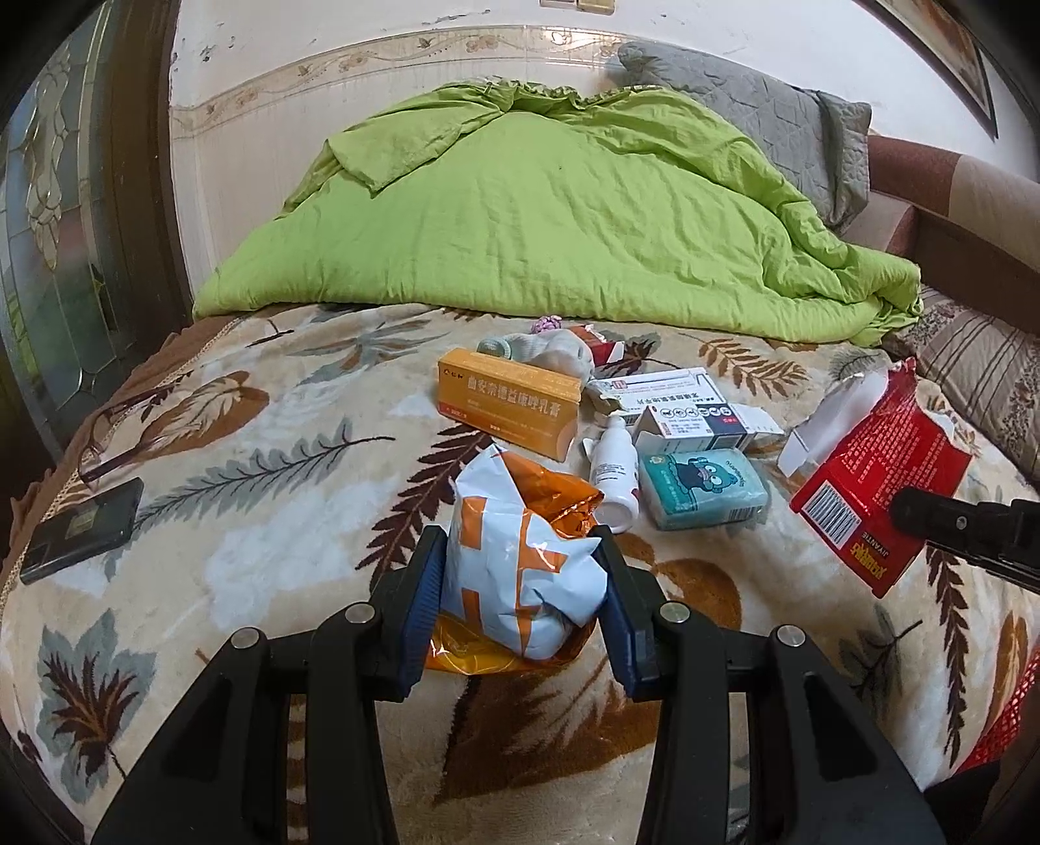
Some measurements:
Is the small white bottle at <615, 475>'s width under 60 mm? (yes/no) Yes
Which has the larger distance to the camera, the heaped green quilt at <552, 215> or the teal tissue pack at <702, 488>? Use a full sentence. Of the heaped green quilt at <552, 215> and the teal tissue pack at <702, 488>, the camera is farther from the heaped green quilt.
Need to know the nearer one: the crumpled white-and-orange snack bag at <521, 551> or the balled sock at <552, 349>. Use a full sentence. Looking at the crumpled white-and-orange snack bag at <521, 551> and the balled sock at <552, 349>, the camera sits closer to the crumpled white-and-orange snack bag.
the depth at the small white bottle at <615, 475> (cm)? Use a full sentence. The camera sees the small white bottle at <615, 475> at a depth of 21.8 cm.
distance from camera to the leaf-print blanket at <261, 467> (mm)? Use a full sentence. Along the camera's viewing axis, the leaf-print blanket at <261, 467> is 250 mm out.
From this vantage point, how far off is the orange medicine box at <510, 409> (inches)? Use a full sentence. In camera coordinates, the orange medicine box at <510, 409> has a depth of 10.6 in.
